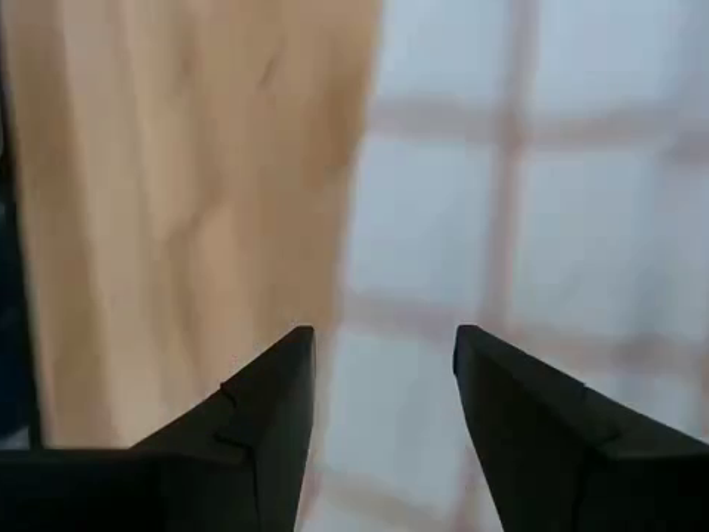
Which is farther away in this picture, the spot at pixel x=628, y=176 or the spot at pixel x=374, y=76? The spot at pixel x=374, y=76
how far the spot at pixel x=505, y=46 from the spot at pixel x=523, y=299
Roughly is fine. 3in
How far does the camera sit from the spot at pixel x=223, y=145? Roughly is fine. 8in
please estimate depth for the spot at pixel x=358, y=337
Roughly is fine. 7in
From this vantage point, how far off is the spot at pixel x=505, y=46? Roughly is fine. 7in
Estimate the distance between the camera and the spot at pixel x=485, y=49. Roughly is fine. 7in
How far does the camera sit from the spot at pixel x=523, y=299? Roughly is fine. 6in
